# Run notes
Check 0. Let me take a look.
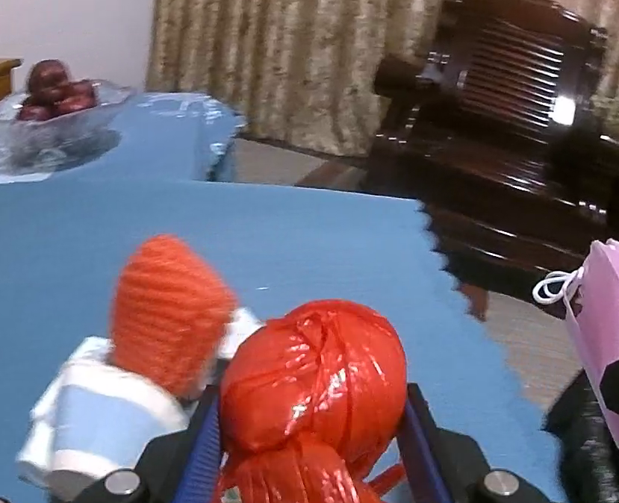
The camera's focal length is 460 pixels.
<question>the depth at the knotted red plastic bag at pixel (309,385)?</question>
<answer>Approx. 0.10 m</answer>
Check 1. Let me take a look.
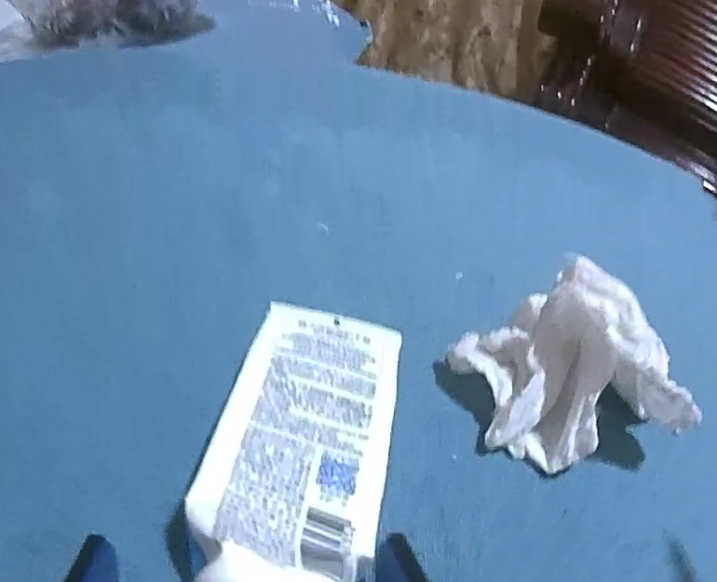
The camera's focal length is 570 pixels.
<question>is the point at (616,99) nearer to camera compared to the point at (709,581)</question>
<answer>No</answer>
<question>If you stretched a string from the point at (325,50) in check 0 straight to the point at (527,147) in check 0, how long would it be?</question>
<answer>Approx. 1.07 m</answer>
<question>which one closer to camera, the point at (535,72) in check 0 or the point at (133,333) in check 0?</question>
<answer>The point at (133,333) in check 0</answer>
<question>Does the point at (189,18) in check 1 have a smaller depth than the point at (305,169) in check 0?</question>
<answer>Yes</answer>
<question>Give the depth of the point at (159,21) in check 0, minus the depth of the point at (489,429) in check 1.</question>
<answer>2.13 m</answer>
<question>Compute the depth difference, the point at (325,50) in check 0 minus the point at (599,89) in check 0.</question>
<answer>Approx. 0.47 m</answer>
